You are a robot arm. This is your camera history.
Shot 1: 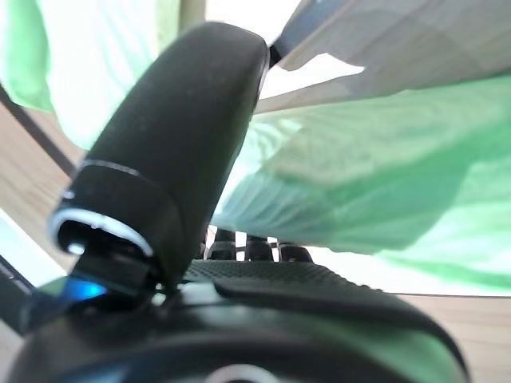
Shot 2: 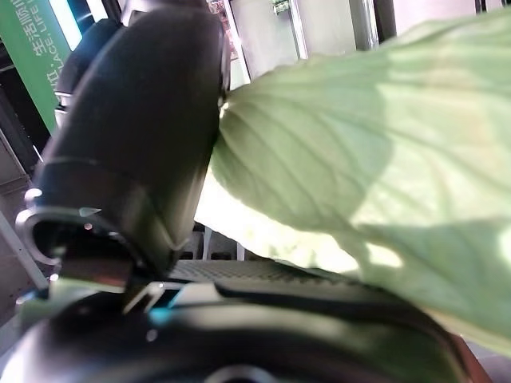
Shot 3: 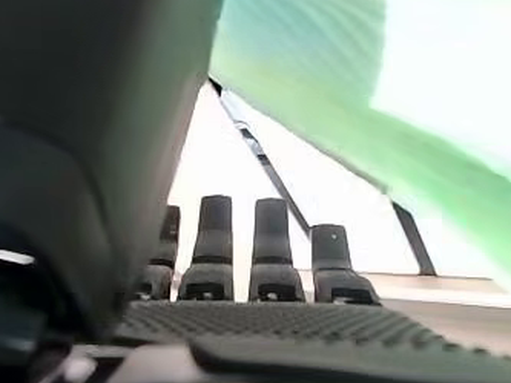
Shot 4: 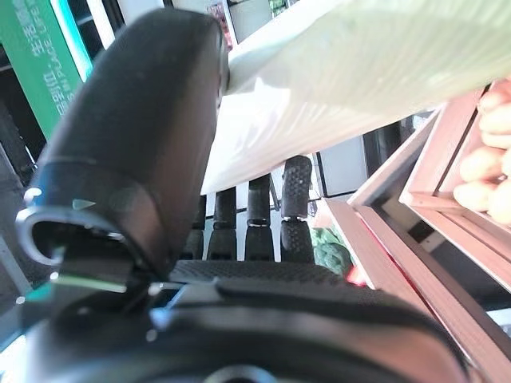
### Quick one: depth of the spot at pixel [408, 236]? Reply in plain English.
450mm.

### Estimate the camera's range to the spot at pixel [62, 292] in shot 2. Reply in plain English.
Depth: 55mm.

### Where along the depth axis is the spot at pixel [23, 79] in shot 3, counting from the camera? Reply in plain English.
The depth is 55mm.

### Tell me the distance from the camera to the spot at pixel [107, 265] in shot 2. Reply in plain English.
Its depth is about 55mm.

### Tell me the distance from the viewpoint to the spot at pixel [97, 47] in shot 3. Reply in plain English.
Looks like 59mm.

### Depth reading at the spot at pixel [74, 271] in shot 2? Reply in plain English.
54mm or so.

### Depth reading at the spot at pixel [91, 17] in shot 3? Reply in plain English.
It's 60mm away.

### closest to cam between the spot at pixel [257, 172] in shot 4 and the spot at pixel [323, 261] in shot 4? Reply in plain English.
I'd say the spot at pixel [257, 172] in shot 4.

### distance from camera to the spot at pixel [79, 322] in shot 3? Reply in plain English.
Looks like 56mm.

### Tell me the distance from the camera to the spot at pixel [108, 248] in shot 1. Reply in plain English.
Maybe 53mm.

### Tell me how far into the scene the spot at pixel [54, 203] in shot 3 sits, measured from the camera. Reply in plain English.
Approximately 52mm.

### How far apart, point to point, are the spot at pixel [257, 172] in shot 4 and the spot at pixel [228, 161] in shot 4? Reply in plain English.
It's about 18mm.

